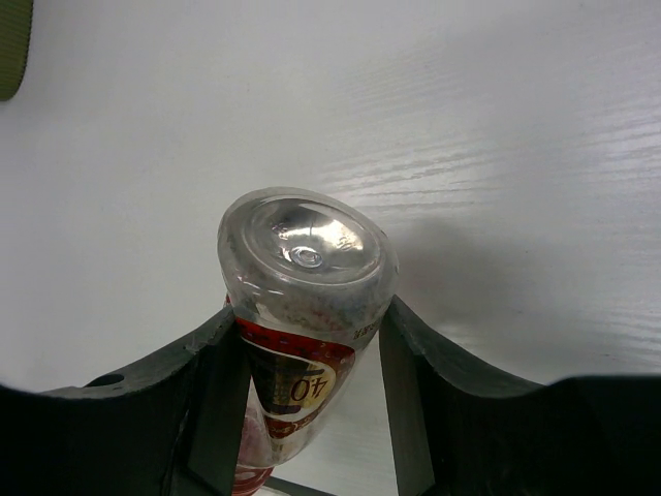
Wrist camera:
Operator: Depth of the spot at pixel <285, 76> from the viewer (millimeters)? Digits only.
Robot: 233
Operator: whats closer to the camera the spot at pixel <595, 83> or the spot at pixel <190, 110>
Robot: spot at pixel <595, 83>
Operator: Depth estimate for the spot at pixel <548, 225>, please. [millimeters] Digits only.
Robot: 170
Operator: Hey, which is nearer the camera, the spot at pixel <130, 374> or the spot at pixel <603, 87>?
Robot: spot at pixel <130, 374>
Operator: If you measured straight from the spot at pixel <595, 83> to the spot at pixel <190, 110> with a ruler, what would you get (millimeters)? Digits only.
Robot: 232
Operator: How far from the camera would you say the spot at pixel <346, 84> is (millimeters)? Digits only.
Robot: 214
